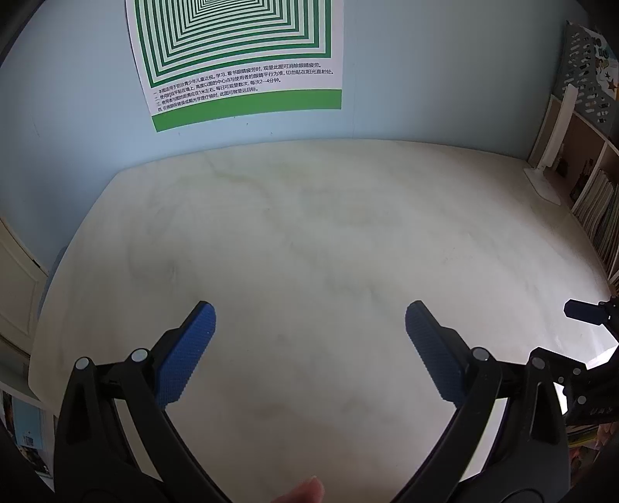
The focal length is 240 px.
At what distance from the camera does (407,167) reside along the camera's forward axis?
454 millimetres

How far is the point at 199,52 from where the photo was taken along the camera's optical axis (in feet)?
1.136

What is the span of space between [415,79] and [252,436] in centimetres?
69.7

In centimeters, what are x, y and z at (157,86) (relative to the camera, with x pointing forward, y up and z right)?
(38.3, 36.9, -36.0)

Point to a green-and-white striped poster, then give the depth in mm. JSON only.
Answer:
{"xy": [240, 58], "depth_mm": 377}

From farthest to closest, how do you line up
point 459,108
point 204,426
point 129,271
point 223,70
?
point 459,108
point 223,70
point 129,271
point 204,426

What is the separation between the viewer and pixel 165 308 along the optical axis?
272 mm

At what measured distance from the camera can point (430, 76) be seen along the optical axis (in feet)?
1.337

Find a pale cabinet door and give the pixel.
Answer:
(16, 286)

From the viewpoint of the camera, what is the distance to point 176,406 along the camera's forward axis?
0.628 feet

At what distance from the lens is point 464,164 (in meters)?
0.474

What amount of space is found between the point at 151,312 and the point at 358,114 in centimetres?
56.9

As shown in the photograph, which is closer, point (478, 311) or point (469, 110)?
point (478, 311)

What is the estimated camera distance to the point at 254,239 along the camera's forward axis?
343mm

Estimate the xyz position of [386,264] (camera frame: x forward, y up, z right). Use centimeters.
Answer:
(30.7, -2.9, 10.2)

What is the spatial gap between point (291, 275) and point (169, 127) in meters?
0.502

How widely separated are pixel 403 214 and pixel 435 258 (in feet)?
0.305

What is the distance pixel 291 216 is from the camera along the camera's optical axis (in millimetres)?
370

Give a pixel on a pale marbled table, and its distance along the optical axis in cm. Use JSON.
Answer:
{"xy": [310, 217], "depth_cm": 36.8}

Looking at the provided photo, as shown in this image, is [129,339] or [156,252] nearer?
[129,339]
